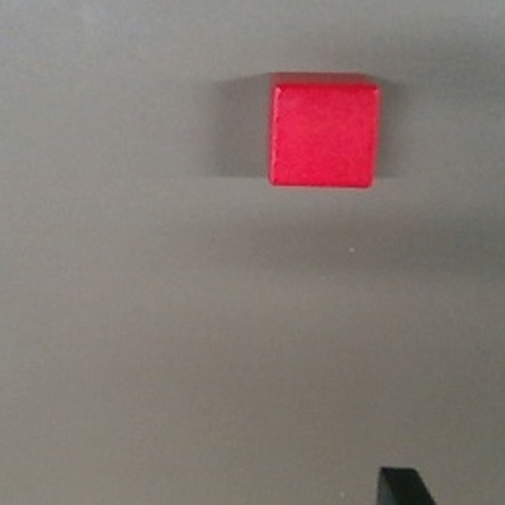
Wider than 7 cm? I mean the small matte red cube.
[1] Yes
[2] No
2
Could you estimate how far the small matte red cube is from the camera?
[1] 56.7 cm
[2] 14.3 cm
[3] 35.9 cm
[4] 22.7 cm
3
